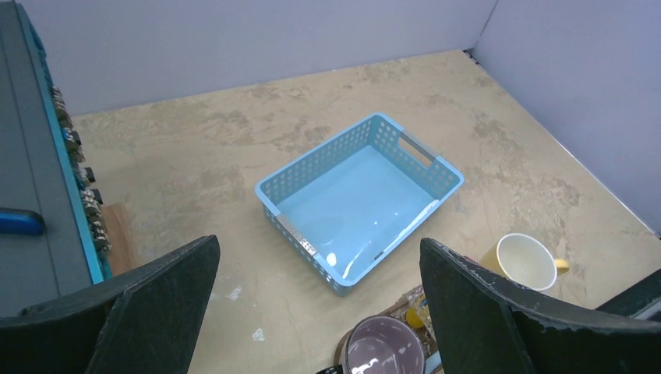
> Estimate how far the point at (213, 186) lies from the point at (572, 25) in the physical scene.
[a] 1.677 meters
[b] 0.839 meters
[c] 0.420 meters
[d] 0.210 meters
[b]
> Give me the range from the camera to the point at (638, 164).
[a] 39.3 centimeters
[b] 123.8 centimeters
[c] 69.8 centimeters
[c]
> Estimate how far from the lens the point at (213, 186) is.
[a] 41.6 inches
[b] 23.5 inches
[b]
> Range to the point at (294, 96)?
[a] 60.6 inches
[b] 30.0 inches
[b]
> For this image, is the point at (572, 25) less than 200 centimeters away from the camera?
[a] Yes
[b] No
[a]
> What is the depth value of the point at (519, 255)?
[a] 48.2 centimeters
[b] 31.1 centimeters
[a]
